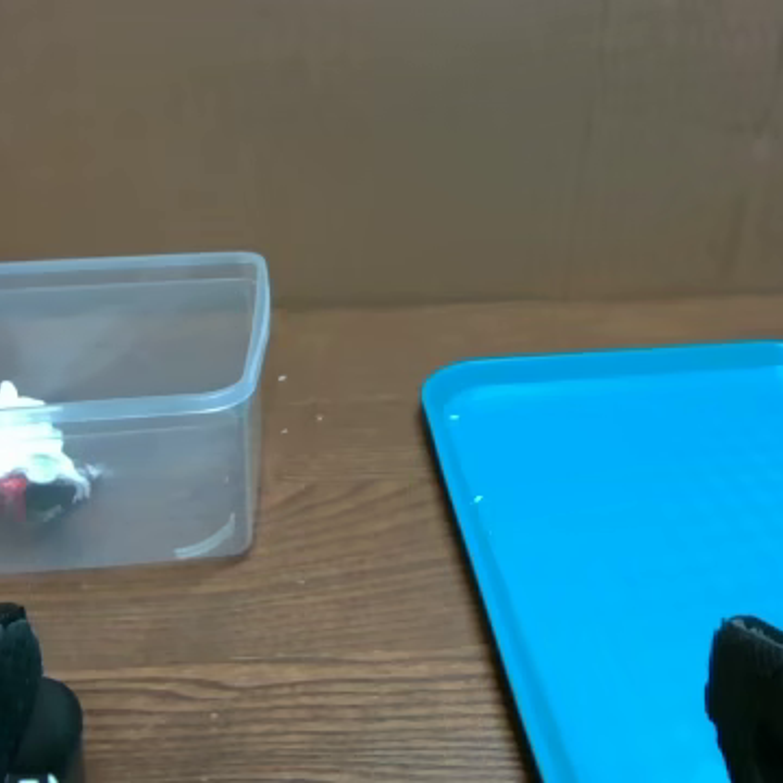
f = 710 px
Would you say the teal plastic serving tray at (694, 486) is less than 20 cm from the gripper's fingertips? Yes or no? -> No
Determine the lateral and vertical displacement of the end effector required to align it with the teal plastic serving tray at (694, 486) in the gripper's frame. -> Right by 17.5 cm, down by 14.5 cm
